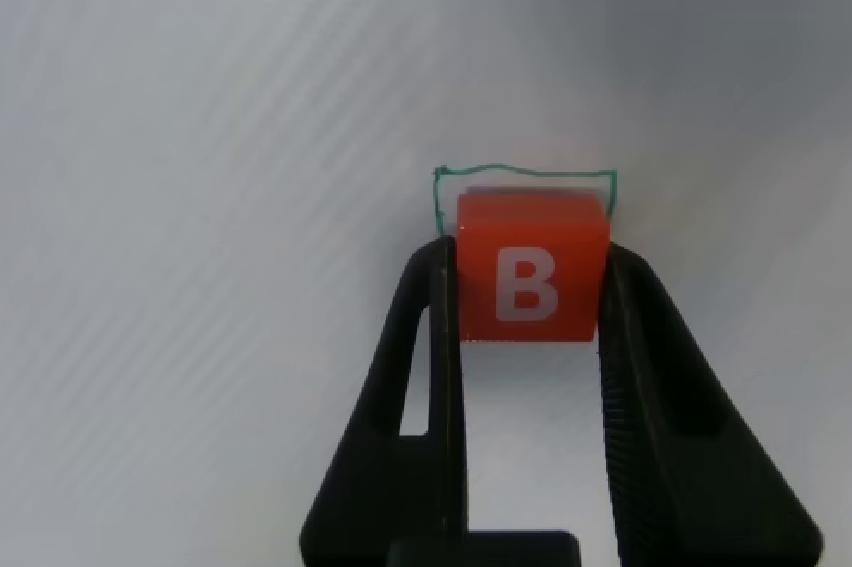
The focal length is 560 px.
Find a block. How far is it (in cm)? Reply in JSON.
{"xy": [529, 234], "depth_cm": 11.0}
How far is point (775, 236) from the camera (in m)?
0.131
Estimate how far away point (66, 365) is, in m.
0.150
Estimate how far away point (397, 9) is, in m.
0.103
